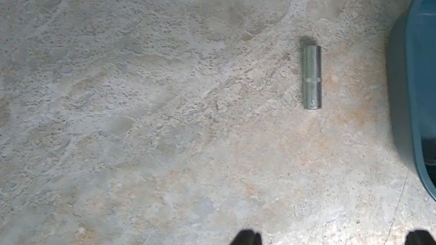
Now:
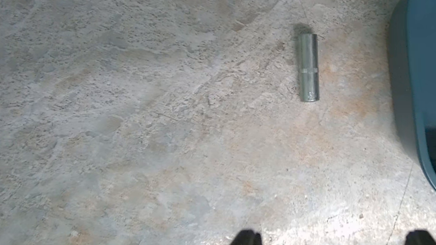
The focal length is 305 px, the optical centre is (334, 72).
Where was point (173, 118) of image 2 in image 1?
[183, 121]
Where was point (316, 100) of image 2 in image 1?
[318, 108]
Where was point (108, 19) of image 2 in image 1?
[126, 25]
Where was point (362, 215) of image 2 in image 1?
[359, 221]
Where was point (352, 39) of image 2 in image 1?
[353, 52]
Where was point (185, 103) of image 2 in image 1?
[194, 107]
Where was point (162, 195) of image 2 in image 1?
[168, 195]
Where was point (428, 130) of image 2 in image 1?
[424, 140]
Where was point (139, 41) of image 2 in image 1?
[154, 47]
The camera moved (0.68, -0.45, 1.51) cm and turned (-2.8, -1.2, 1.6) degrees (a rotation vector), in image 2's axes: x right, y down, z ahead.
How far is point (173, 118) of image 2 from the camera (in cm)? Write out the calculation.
In image 1: (183, 121)
Lens distortion: small
With the camera's turn undone = (183, 121) rotated by (2.8, 1.2, -1.6) degrees = (193, 109)
Parallax in x = 193 - 173 = 20 px
Pixels from centre = 193 - 334 = -141 px
Depth = (focal length * move right - pixels from centre * move ahead) / parallax = (305 * 0.68 - (-141) * 1.51) / 20 = (207.4 - (-212.91)) / 20 = 420.31 / 20 = 21.0 cm
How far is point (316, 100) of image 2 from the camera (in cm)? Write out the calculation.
In image 1: (318, 108)
Lens distortion: small
With the camera's turn undone = (318, 108) rotated by (2.8, 1.2, -1.6) degrees = (325, 93)
Parallax in x = 325 - 316 = 9 px, too small to triangulate
Depth by eye ~ 23.2 cm
